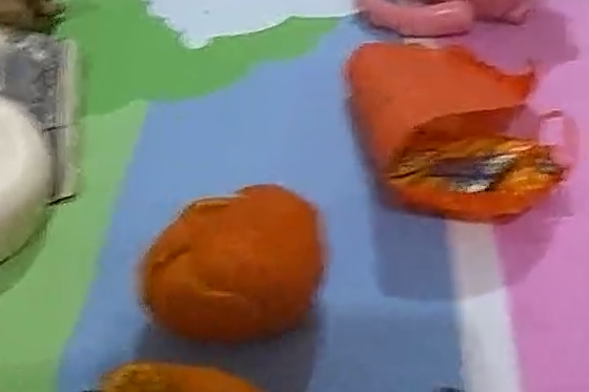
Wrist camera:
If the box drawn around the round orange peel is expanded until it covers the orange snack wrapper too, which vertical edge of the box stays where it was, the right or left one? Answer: left
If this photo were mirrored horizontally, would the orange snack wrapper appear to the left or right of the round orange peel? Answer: left
